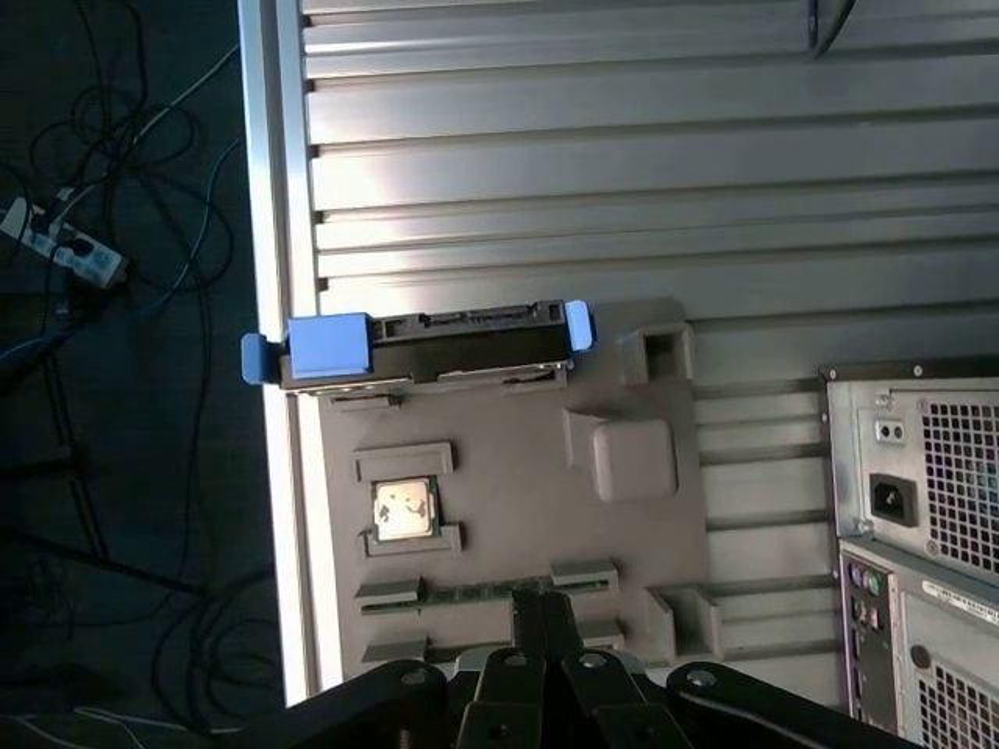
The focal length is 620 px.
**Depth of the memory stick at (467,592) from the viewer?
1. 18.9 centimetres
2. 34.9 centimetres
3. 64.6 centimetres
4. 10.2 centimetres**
2.

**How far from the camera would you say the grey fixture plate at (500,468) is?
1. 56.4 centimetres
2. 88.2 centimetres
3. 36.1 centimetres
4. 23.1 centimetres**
3.

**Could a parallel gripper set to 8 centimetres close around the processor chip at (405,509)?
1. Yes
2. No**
1.

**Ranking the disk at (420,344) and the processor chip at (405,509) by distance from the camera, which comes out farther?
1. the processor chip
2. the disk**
1.

